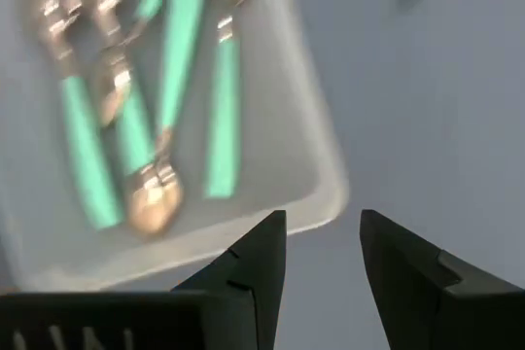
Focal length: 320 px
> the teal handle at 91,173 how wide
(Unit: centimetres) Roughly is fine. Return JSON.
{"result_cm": 2}
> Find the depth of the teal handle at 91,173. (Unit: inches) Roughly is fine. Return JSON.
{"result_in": 9}
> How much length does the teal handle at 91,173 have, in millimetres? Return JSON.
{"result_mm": 110}
